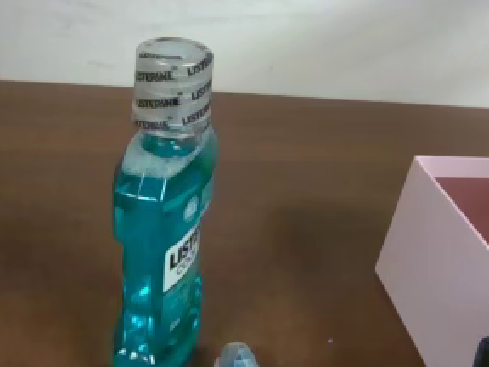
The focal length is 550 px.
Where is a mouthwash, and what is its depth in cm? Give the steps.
Pixel: (163, 237)
Opposite edges: (113, 211), (201, 220)
Size in pixels = sqrt((201 - 113)^2 + (220 - 211)^2) = 88 px
Real size ≈ 4.0 cm
Depth = focal length * real size / size in pixels = 550 * 4.0 / 88 = 25.0 cm
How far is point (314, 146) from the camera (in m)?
0.54
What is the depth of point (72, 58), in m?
0.60
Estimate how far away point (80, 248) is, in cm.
37.8
